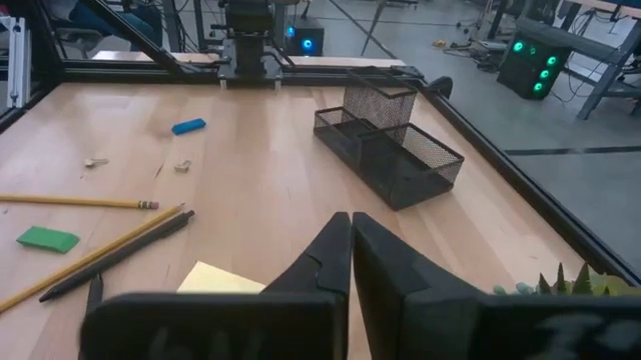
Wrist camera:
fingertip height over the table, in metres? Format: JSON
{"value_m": 0.187}
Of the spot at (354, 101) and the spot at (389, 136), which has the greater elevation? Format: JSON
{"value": "spot at (354, 101)"}
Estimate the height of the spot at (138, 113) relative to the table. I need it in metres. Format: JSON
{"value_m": 0.000}
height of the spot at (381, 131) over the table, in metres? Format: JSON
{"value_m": 0.045}
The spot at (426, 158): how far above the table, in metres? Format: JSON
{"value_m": 0.017}
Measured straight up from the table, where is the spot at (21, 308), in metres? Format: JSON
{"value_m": 0.000}
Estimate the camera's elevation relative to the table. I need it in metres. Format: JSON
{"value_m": 0.268}
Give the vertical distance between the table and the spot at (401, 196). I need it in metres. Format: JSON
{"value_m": 0.020}
